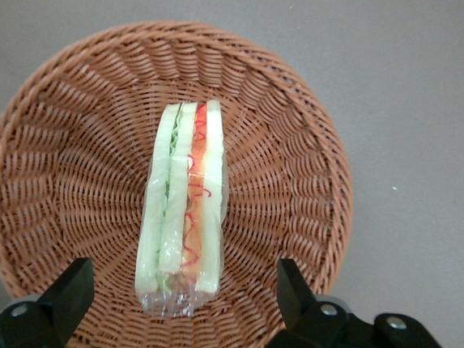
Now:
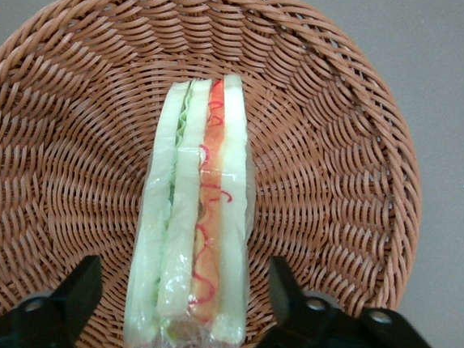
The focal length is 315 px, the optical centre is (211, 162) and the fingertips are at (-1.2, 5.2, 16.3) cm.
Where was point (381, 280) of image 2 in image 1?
[324, 258]
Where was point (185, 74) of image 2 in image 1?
[176, 97]
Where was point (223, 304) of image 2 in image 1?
[204, 265]
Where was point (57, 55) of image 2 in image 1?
[75, 81]
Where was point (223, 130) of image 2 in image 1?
[205, 144]
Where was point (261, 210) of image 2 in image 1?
[235, 206]
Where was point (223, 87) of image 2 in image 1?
[206, 109]
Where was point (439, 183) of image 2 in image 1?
[374, 185]
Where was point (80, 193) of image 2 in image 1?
[88, 191]
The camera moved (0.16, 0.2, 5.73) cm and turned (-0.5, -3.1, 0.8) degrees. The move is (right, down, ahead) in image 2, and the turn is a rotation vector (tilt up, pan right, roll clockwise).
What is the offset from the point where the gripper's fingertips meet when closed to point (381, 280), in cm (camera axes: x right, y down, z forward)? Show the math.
Match in image 1: (324, 258)
Lens distortion: small
With the camera's turn undone = (324, 258) rotated by (0.5, 3.1, -0.8) degrees = (345, 255)
Parallax in x = 345 − 381 = -36 px
Pixels from centre = 345 − 211 = 134 px
Depth = (focal length × move right − pixels from centre × move ahead) ÷ parallax = (315 × 0.16 − 134 × 5.73) ÷ (-36) = (50.4 − 767.82) ÷ (-36) = -717.42 ÷ (-36) = 19.9 cm
Right of the camera ≈ 10.9 cm
Down from the camera ≈ 7.5 cm
From the fingertips = (right, down, depth) − fingertips = (10.9, 7.5, 19.9) − (-1.2, 5.2, 16.3) = (12.1, 2.3, 3.6) cm
Between the fingers? no
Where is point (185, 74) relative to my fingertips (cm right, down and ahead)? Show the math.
Match in image 1: (176, 97)
Lens distortion: small
With the camera's turn undone = (176, 97) rotated by (0.5, 3.1, -0.8) degrees = (192, 95)
Parallax in y = 95 − 74 = 21 px
Pixels from centre = 95 − 162 = -67 px
Depth = (focal length × move down − pixels from centre × move ahead) ÷ parallax = (315 × 0.2 − (-67) × 5.73) ÷ 21 = (63 − (-383.91)) ÷ 21 = 446.91 ÷ 21 = 21.3 cm
Right of the camera = (x − centre x) × depth ÷ focal length = (185 − 211) × 21.3 ÷ 315 = -1.8 cm
Down from the camera = (y − centre y) × depth ÷ focal length = (74 − 162) × 21.3 ÷ 315 = -6.0 cm
From the fingertips = (right, down, depth) − fingertips = (-1.8, -6.0, 21.3) − (-1.2, 5.2, 16.3) = (-0.6, -11.2, 5.0) cm
Between the fingers? no
